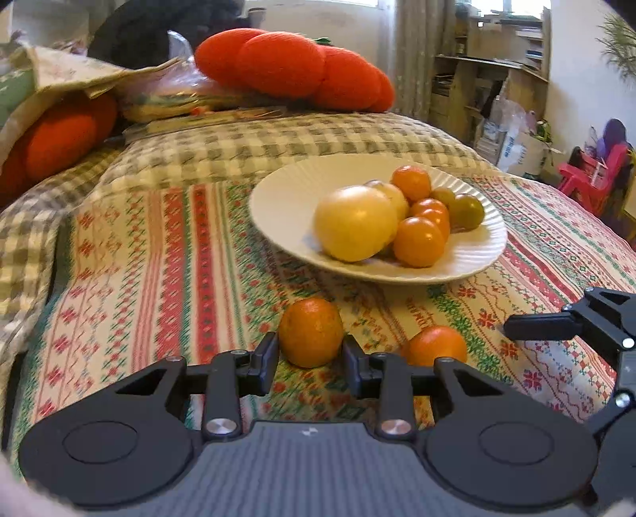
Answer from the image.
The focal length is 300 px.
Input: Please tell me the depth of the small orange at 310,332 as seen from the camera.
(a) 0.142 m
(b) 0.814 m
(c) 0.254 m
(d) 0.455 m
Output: a
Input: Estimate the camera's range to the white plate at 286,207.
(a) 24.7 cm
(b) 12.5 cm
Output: a
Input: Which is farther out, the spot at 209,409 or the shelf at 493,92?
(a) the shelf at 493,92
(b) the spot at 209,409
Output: a
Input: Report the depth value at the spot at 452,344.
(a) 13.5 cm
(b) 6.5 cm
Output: a
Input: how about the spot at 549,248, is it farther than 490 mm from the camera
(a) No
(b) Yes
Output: a
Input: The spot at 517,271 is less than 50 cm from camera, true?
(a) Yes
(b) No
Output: a
